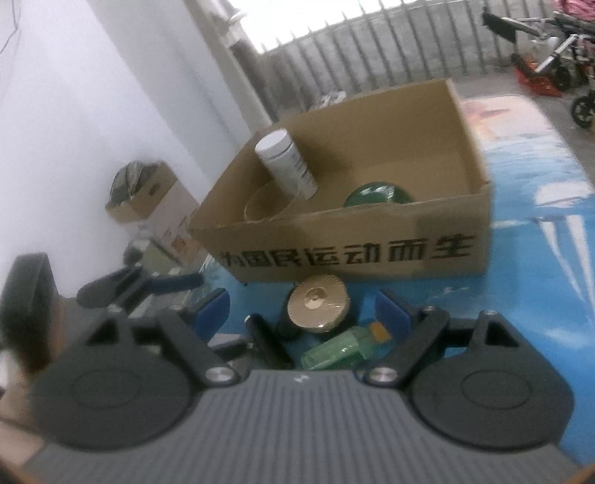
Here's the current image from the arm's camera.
Prompt: The white bottle: how long?
Response: 0.113 m

Prompt: Give me the width of the white bottle, please.
Response: 0.051 m

